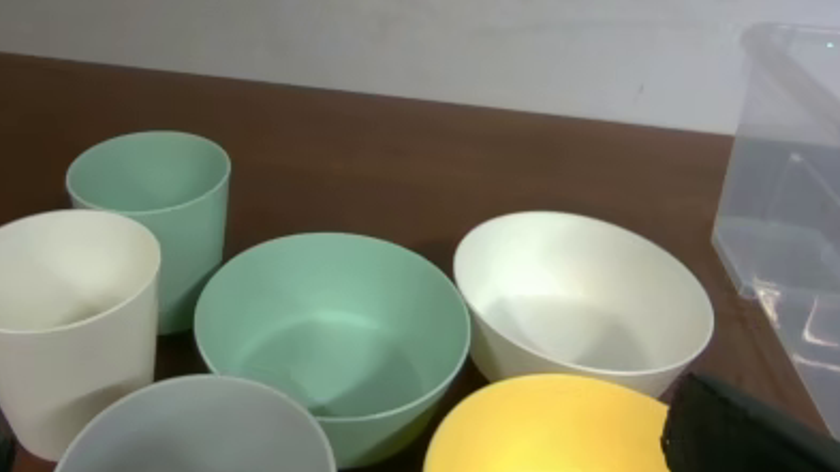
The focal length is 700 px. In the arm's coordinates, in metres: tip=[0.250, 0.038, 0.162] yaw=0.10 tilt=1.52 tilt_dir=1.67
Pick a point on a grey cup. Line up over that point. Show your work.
Grey cup: at (197, 468)
Where the gripper would land: below the image
Error right in the image ≈ -0.041 m
Error up in the image ≈ 0.083 m
Image right, in the arm's axes = (cos(yaw), sin(yaw)) = (cos(0.10), sin(0.10)) = (0.995, 0.100)
Image up, in the arm's axes = (-sin(yaw), cos(yaw)) = (-0.100, 0.995)
Move = error right × image right + error up × image up = -0.041 × (0.995, 0.100) + 0.083 × (-0.100, 0.995) = (-0.049, 0.078) m
Target = tip + move = (0.250, 0.038) + (-0.049, 0.078) = (0.201, 0.116) m
Length of the move = √((-0.049)² + 0.078²) = 0.092 m
Lined up before moving (within 0.02 m)? 0.092 ≥ 0.02, so no
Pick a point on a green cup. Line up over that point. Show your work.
Green cup: at (330, 315)
Where the gripper would land: below the image
Error right in the image ≈ 0.002 m
Error up in the image ≈ 0.216 m
Image right, in the arm's axes = (cos(yaw), sin(yaw)) = (cos(0.10), sin(0.10)) = (0.995, 0.100)
Image up, in the arm's axes = (-sin(yaw), cos(yaw)) = (-0.100, 0.995)
Move = error right × image right + error up × image up = 0.002 × (0.995, 0.100) + 0.216 × (-0.100, 0.995) = (-0.020, 0.215) m
Target = tip + move = (0.250, 0.038) + (-0.020, 0.215) = (0.230, 0.253) m
Length of the move = √((-0.020)² + 0.215²) = 0.216 m
Lined up before moving (within 0.02 m)? 0.216 ≥ 0.02, so no
